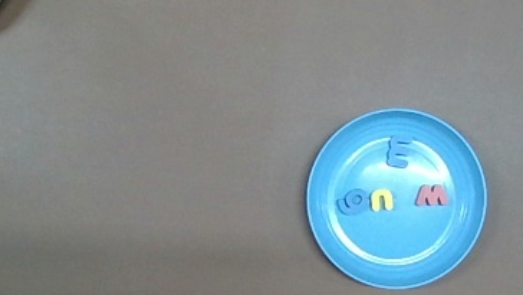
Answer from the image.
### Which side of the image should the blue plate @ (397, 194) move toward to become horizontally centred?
Left.

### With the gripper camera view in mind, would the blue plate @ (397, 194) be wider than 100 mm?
Yes.

